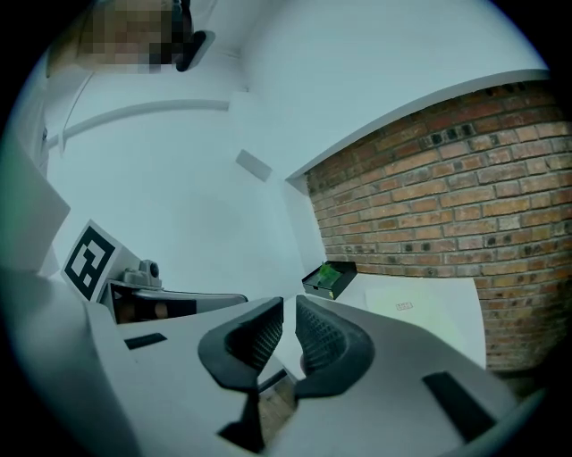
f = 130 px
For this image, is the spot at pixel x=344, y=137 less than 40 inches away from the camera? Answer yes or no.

yes

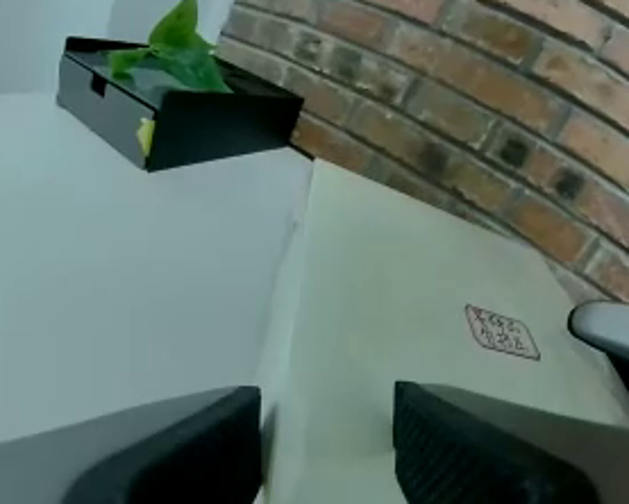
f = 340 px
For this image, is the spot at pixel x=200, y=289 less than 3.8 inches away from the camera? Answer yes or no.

no

